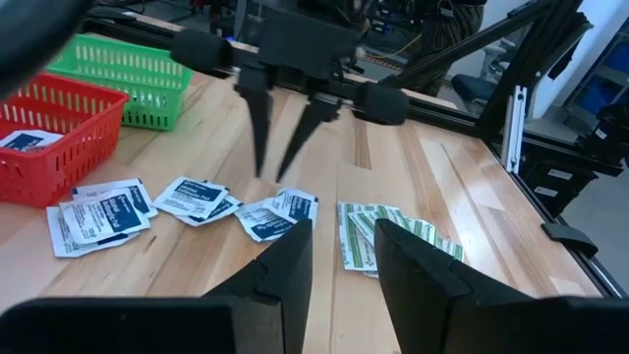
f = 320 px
Of the red basket located at [62, 106] and the small white packet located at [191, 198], the object located farther from the end-effector's fingertips is the red basket.
Measured along the camera's axes, the move that sends the green basket located at [134, 69] to where the red basket located at [62, 106] is comes to 0.008 meters left, 0.069 meters down and 0.100 meters back.
